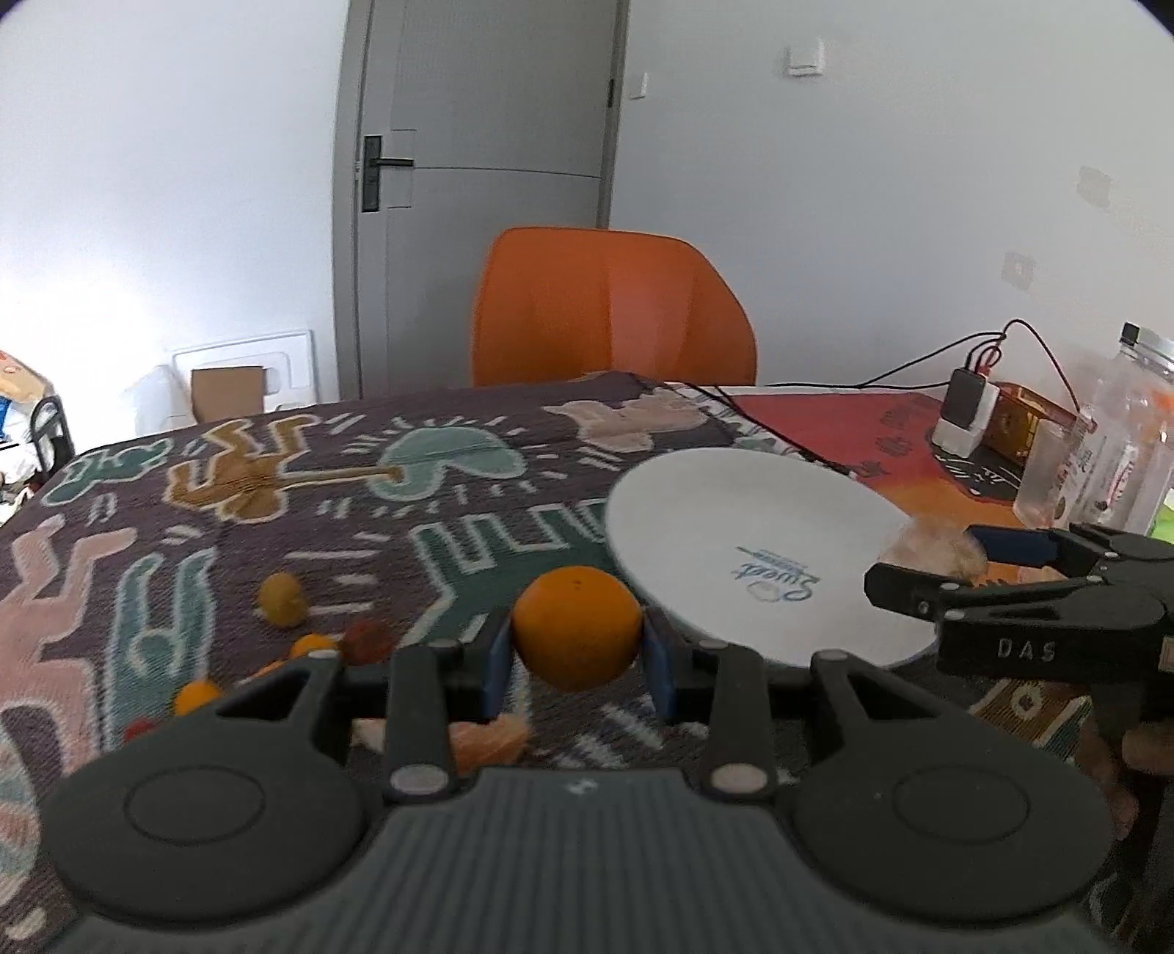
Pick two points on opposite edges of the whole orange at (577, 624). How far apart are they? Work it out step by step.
Actual span ≈ 3.1 cm
Endpoints: (577, 566), (577, 690)
Span in pixels = 690 - 566 = 124 px
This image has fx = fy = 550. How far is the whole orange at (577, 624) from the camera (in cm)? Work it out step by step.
Depth = focal length * actual span / span in pixels = 550 * 3.1 / 124 = 13.8 cm
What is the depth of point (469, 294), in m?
1.62
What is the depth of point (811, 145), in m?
0.89
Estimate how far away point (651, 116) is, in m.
1.34
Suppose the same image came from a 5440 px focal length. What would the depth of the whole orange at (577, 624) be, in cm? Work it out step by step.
Depth = focal length * actual span / span in pixels = 5440 * 3.1 / 124 = 136.0 cm
